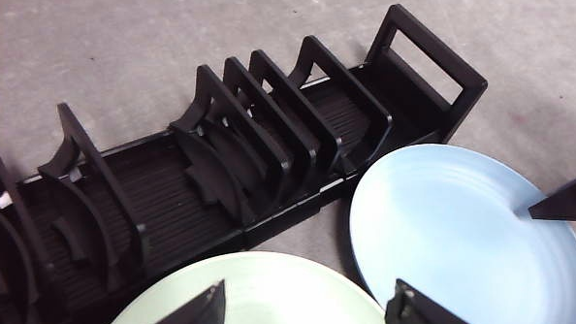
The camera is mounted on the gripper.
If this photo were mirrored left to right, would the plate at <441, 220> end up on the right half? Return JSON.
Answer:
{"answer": "no"}
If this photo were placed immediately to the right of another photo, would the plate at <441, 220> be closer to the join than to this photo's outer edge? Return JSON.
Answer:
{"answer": "no"}
